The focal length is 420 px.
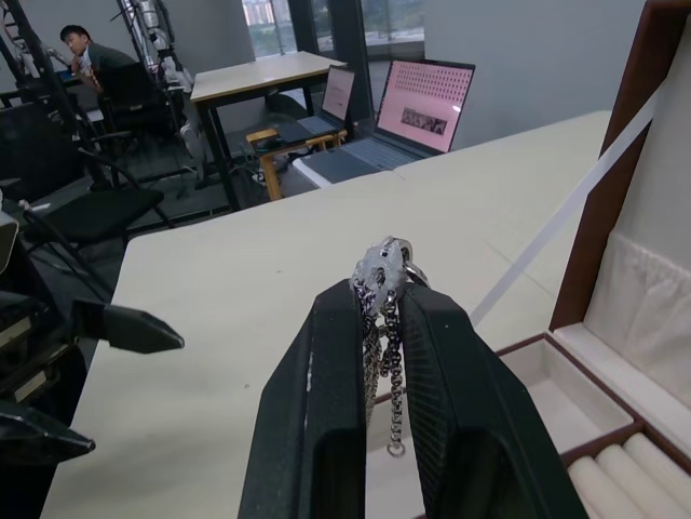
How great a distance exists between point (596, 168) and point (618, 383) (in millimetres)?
108

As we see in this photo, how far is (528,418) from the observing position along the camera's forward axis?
6.3 centimetres

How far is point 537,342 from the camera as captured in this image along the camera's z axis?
239mm

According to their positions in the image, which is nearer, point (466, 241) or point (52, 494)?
point (52, 494)

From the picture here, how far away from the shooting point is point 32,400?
0.226 m

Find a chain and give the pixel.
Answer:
(385, 357)

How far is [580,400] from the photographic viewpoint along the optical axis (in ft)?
0.736

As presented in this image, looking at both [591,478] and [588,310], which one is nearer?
[591,478]

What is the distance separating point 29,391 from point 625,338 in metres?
0.318

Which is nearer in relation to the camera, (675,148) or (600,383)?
(675,148)

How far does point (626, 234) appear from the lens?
21.1 cm

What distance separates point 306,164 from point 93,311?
0.859m

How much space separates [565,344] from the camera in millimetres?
235

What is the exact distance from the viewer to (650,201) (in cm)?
19.7

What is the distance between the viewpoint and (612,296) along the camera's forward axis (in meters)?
0.223

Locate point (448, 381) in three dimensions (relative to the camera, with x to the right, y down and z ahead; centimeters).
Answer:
(1.6, 1.9, 6.5)

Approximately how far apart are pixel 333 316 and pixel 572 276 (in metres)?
0.199

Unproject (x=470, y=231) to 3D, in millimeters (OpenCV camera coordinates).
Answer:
(138, -30, 469)
